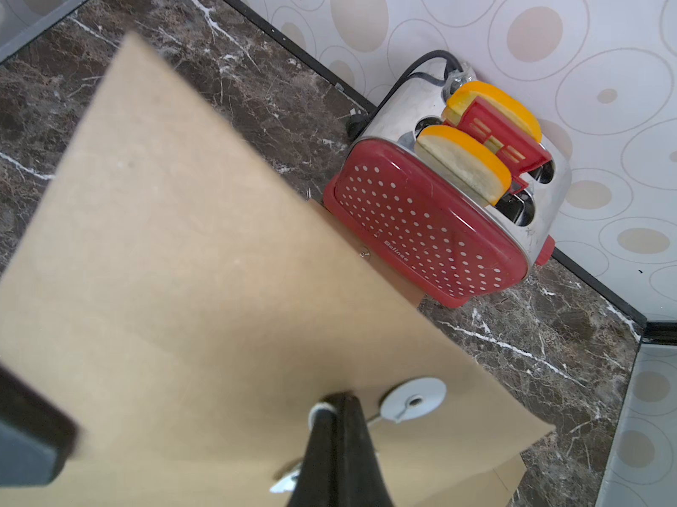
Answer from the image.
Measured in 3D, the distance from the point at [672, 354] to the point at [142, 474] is 82.3 cm.
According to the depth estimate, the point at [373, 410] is 9.6 cm from the camera.
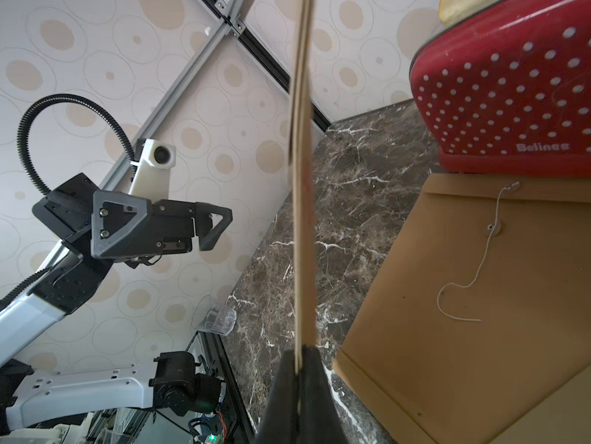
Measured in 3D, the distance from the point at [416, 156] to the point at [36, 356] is 100.2 cm.
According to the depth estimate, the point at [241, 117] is 79.3 cm from the camera.
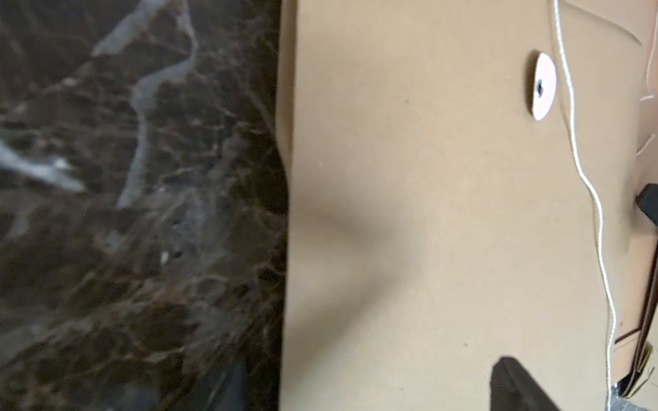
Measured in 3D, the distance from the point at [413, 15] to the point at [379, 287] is 7.4 cm.
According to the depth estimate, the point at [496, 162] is 14.3 cm from the camera.
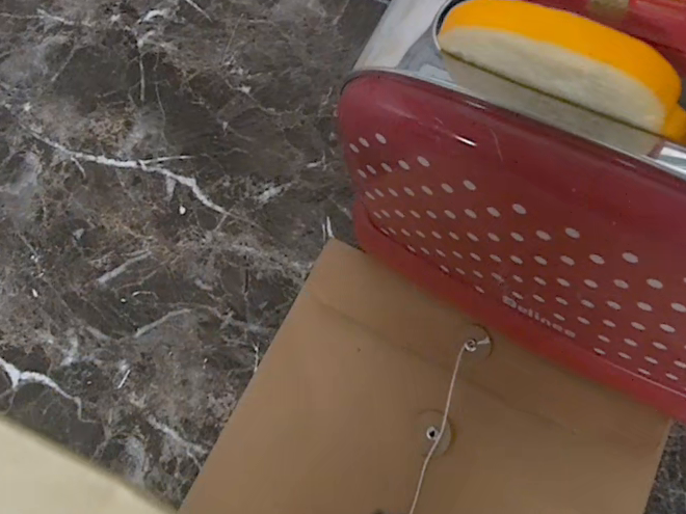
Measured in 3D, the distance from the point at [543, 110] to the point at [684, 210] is 6.4 cm.
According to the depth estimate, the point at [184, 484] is 45.9 cm from the camera.
